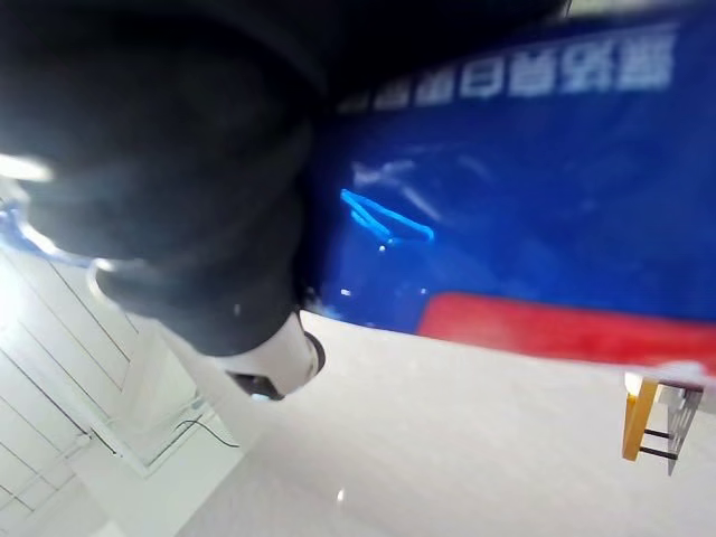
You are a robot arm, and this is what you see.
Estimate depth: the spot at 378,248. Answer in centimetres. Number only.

7.3

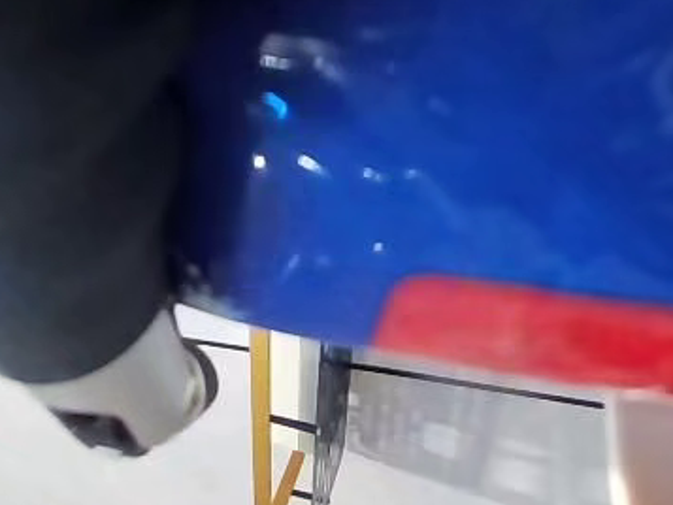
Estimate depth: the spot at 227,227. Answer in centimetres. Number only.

7.9

